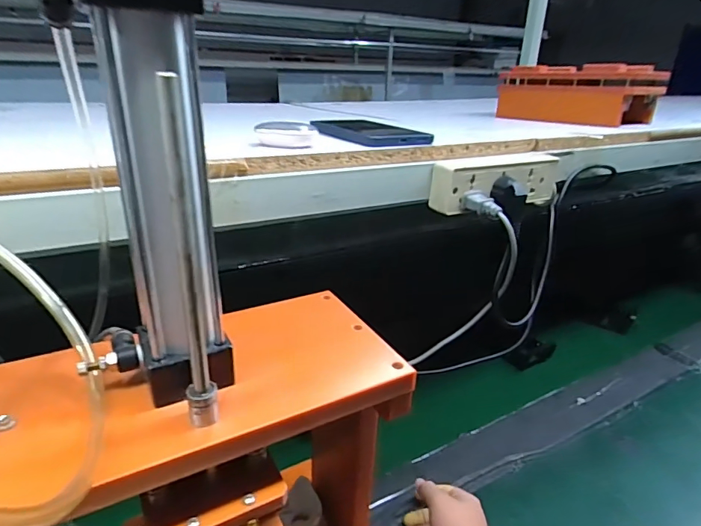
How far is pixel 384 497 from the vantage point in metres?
0.601

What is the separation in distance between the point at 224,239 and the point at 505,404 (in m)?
0.902

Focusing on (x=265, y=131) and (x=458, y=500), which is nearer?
(x=265, y=131)

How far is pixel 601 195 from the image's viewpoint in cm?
231.8

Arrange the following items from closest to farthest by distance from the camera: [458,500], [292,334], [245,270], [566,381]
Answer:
1. [292,334]
2. [458,500]
3. [566,381]
4. [245,270]

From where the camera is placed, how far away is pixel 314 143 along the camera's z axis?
0.431m

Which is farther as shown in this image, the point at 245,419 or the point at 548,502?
the point at 548,502

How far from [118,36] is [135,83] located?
1.8cm

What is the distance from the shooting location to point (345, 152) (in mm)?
426

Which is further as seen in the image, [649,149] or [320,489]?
[649,149]

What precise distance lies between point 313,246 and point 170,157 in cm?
133.7

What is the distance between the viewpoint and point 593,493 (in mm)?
635

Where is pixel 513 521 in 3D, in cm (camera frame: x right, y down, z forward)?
(21.7, 34.3, 59.6)

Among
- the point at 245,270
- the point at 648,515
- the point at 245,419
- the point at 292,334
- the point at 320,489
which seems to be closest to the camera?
the point at 245,419

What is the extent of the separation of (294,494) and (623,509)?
476 mm

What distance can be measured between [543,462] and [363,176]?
526 mm

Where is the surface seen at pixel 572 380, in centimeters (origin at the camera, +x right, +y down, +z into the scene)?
(42.1, 22.4, 85.3)

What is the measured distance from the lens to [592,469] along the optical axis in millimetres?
684

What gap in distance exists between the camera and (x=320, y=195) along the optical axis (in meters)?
0.420

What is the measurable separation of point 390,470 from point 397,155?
0.449 metres

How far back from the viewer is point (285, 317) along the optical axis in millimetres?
327

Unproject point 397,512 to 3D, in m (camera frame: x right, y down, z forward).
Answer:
(0.062, 0.324, 0.583)

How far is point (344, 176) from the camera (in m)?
0.430
